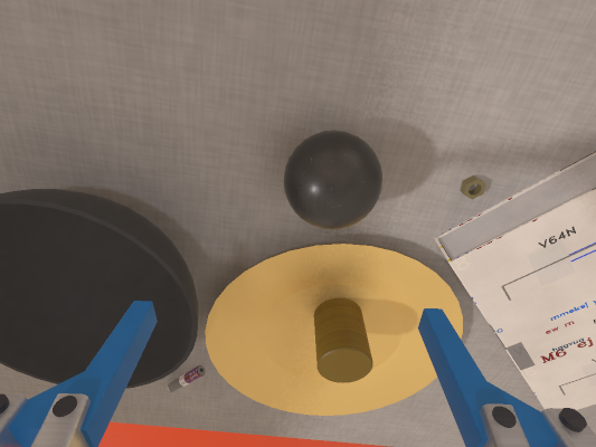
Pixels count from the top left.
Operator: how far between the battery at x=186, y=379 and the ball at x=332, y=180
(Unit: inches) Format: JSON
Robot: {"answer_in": 10.6}
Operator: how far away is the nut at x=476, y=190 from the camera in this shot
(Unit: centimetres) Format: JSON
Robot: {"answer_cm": 23.2}
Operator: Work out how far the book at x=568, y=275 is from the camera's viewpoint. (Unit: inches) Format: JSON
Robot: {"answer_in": 9.4}
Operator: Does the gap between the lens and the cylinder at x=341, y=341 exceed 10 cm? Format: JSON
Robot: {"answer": true}
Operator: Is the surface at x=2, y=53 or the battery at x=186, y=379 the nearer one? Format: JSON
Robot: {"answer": "surface at x=2, y=53"}
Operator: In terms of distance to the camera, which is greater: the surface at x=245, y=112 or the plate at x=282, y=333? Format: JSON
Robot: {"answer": "plate at x=282, y=333"}
